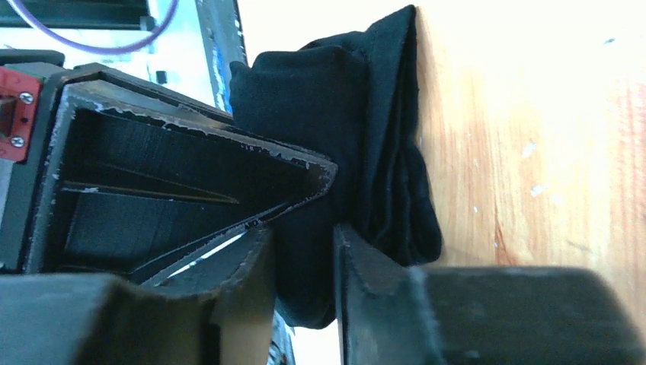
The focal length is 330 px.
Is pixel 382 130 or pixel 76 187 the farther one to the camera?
pixel 382 130

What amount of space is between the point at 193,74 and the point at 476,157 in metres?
0.429

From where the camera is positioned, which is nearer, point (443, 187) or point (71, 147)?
point (71, 147)

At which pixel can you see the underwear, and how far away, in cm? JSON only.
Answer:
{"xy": [381, 152], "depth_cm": 11.7}

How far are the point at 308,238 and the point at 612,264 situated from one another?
0.279 ft

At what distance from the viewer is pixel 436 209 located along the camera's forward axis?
11.8 cm

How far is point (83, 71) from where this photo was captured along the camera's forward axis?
0.301 ft

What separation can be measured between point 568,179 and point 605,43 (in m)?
0.031

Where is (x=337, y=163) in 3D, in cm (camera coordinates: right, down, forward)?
(0.6, -0.6, 11.7)

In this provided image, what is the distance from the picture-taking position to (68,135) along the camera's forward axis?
0.075 m

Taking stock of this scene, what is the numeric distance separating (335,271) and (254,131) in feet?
0.190

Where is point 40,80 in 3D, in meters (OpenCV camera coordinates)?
(-0.061, -0.022, 0.071)

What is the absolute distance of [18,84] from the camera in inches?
2.76

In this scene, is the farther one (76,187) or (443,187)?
(443,187)

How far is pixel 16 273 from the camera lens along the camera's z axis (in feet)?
0.268

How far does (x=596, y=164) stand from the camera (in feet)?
0.242

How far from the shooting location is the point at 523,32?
8.2 centimetres

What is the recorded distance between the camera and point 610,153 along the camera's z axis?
2.80 inches
